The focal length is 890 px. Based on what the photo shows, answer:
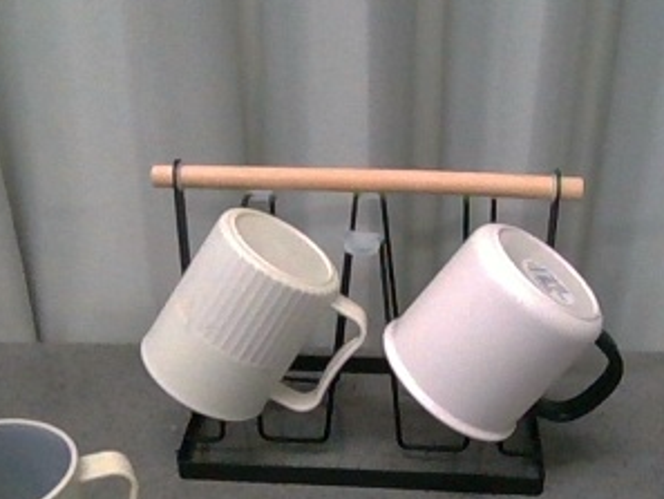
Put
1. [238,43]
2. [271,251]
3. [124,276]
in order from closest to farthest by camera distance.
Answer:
[271,251] < [238,43] < [124,276]

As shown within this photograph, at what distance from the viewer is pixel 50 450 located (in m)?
0.427

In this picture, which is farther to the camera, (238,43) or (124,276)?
(124,276)

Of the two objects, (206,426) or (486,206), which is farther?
(206,426)

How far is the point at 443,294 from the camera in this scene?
47.6cm

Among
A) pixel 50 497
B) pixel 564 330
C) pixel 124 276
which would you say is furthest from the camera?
pixel 124 276

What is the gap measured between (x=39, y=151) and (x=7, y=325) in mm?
144

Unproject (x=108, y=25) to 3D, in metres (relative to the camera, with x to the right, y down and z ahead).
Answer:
(-0.146, -0.145, 0.606)

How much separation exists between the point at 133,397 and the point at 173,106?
20.4cm

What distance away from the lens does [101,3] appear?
0.600 metres

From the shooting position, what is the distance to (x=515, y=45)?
0.612 metres

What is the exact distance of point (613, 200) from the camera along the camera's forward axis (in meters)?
0.680

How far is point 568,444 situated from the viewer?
1.888 ft

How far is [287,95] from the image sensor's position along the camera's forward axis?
2.088ft

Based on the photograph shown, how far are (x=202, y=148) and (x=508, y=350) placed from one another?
28.7 centimetres

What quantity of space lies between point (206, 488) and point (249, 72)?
288 millimetres

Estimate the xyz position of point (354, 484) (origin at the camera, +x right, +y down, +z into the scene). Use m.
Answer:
(0.014, 0.144, 0.536)

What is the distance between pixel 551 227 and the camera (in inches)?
20.44

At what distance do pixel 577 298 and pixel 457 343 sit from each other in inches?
2.73

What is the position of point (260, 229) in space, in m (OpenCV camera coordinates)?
(-0.040, -0.010, 0.501)

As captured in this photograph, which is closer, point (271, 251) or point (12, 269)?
point (271, 251)

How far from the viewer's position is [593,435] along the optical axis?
586 mm

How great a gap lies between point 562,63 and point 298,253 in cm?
24.1
